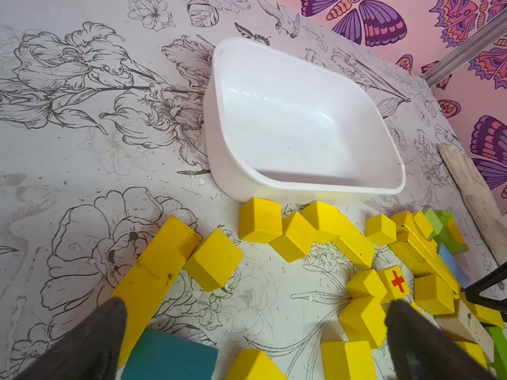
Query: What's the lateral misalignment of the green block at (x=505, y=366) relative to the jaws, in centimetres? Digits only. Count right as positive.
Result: 28.6
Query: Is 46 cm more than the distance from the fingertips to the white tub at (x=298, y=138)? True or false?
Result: True
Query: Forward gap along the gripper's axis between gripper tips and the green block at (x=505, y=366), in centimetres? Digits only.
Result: 11.1
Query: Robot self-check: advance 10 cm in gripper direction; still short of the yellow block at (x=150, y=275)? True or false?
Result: False
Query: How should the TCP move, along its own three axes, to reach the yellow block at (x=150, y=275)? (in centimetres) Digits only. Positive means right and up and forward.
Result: -7.4, -6.0, 6.9
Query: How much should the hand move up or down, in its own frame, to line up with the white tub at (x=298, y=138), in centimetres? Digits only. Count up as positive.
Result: -4.1
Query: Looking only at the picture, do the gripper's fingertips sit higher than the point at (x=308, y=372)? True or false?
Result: True
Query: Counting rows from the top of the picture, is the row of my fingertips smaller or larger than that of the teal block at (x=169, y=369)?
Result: Smaller
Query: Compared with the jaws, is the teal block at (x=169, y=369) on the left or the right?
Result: left
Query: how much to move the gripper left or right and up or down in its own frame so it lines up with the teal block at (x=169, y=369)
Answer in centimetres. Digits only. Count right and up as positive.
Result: -5.3, -8.6
